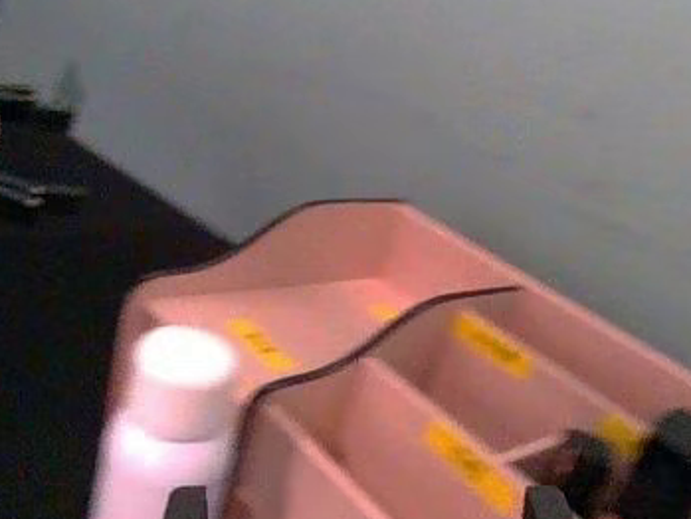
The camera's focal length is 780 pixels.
Is the camera closer to the surface at (70,76) than to the surface at (242,403)?
nope
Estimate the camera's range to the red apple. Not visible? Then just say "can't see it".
can't see it
What is the distance between the camera and the cleanser? Not visible? Then just say "can't see it".
0.255 m
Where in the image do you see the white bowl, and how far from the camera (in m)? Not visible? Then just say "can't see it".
can't see it
